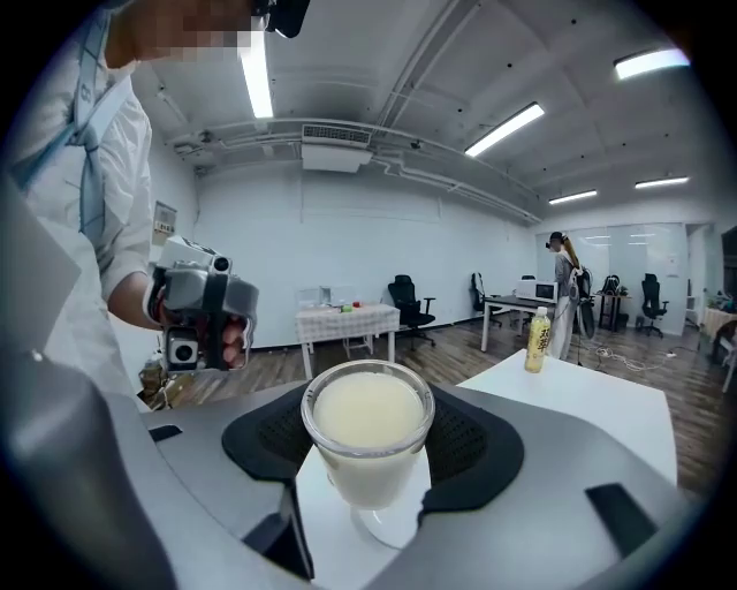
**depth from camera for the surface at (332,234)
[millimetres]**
2375

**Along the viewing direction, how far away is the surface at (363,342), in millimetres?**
2557

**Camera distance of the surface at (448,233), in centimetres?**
292.8

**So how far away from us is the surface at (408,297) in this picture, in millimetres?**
2659

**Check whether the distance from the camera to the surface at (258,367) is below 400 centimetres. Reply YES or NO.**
YES

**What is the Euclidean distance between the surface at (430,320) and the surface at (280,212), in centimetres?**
257.9

